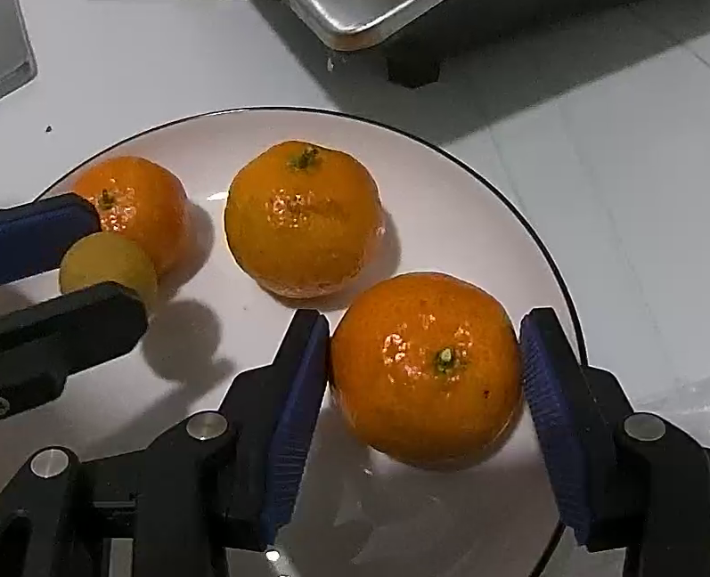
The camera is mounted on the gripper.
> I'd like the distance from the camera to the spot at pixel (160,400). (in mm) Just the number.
150
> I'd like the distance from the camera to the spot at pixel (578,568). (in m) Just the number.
0.116
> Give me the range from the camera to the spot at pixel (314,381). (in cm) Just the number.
11.0
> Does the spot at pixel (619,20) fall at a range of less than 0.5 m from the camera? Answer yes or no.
Yes
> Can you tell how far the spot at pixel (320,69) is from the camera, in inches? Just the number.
9.4
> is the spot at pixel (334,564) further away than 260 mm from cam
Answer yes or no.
No
